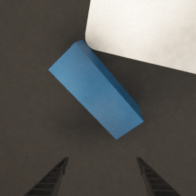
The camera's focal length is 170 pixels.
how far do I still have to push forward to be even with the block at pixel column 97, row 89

0.05 meters

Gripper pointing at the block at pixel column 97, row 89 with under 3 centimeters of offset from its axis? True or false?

false

